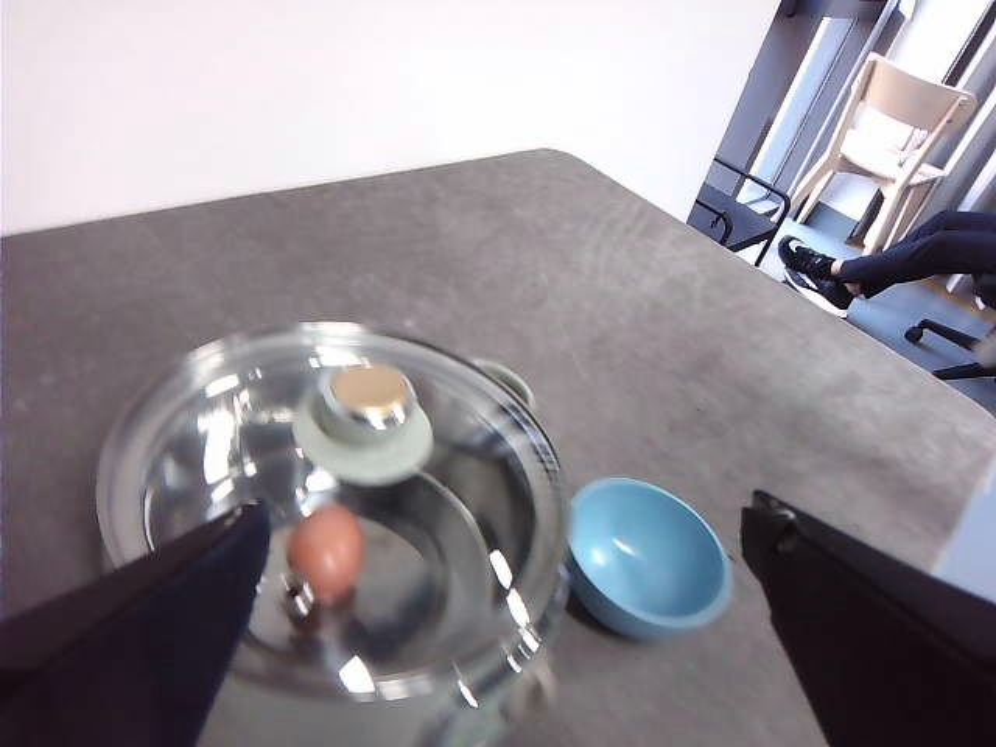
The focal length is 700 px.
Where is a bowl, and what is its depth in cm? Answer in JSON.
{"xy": [646, 557], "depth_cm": 53.4}
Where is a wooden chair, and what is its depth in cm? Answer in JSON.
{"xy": [895, 117], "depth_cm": 270.1}
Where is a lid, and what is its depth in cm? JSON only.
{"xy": [220, 452], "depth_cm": 41.7}
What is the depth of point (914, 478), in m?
0.728
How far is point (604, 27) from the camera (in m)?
1.150
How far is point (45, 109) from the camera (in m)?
0.656
